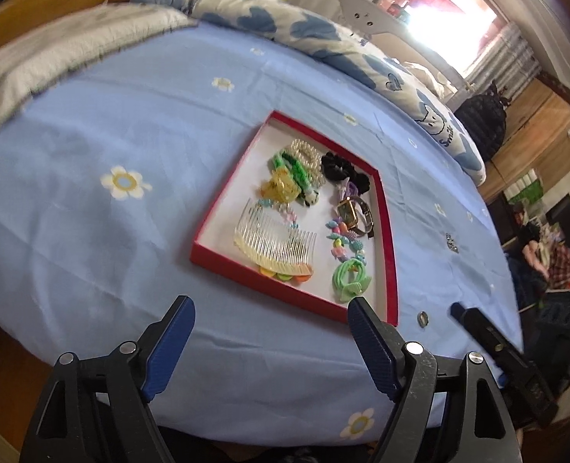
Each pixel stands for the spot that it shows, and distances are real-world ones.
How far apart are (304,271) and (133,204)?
16.9 cm

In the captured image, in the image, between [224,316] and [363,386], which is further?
[363,386]

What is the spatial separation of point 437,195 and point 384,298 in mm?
510

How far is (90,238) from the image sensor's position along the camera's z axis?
14.8 cm

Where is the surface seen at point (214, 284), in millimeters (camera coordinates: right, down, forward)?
(-57, 43, 182)

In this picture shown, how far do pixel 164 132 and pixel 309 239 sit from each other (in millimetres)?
223

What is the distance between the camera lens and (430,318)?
0.294 metres

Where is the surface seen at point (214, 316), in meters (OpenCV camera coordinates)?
(-0.053, 0.065, 0.168)

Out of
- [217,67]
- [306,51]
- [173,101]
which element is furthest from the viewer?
[306,51]

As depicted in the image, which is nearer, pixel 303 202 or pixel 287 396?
pixel 287 396

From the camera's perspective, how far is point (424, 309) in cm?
29.8

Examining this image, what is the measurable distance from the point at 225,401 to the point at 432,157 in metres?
0.984

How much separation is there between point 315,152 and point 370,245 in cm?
16.7

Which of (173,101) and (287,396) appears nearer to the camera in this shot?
(287,396)

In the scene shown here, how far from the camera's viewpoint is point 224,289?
184 mm

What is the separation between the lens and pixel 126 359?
57mm

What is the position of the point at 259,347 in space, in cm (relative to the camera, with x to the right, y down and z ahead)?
(-1.9, 9.0, 16.9)

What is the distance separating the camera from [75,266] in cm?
13.3

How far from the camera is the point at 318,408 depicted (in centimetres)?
17.3

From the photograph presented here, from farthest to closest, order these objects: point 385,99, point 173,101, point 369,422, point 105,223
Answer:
point 385,99 → point 173,101 → point 369,422 → point 105,223

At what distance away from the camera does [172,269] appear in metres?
0.171

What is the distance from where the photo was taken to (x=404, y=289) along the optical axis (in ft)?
0.986

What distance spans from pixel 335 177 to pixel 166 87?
31.5 centimetres
